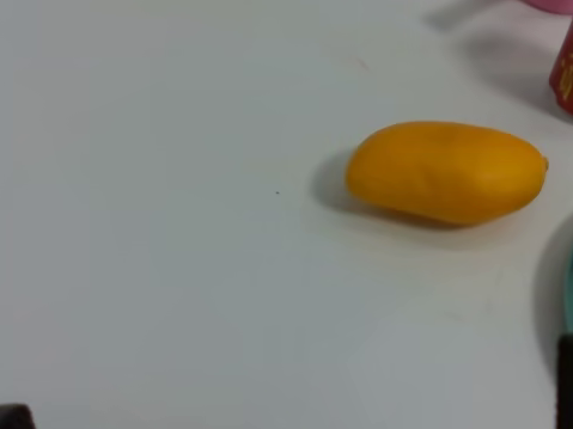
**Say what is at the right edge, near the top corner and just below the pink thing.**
It is part of a red object with yellowish markings, possibly a can.

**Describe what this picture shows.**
An orange-yellow, mango-like object lies on a white surface, with parts of red, pink and teal objects at the edges.

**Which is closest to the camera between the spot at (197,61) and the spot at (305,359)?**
The spot at (305,359).

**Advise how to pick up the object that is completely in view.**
Grip gently across its narrower side.

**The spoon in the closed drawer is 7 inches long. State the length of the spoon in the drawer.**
7 inches

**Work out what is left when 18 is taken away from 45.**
27

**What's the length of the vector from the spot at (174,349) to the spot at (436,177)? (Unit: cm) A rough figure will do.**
Approximately 18 centimetres.

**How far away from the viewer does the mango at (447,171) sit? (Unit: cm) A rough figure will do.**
Approximately 43 centimetres.

